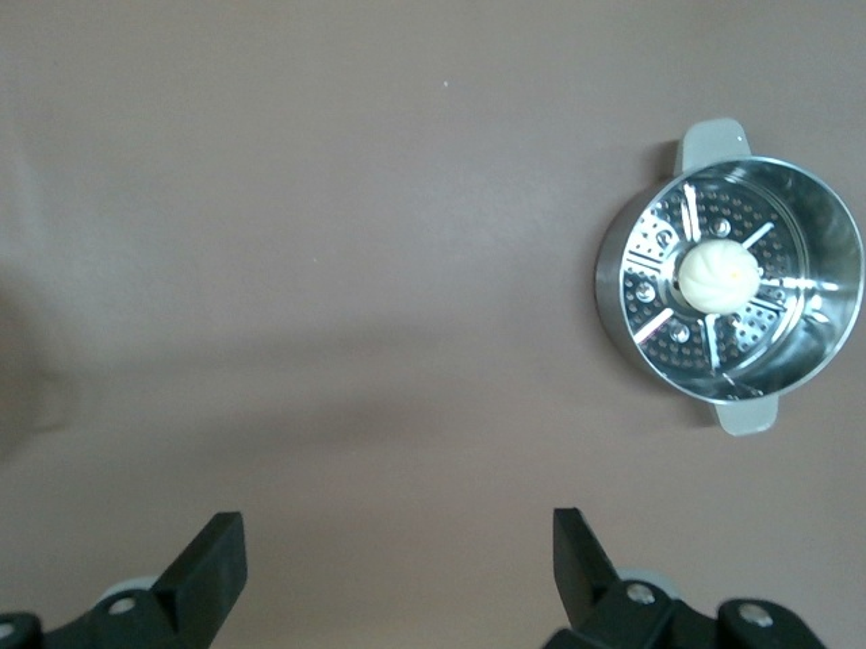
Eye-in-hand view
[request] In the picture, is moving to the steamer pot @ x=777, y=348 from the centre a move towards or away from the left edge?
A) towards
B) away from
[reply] B)
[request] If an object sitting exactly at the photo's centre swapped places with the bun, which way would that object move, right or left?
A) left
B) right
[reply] B)
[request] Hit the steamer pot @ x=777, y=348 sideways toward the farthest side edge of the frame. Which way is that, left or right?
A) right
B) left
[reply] B)
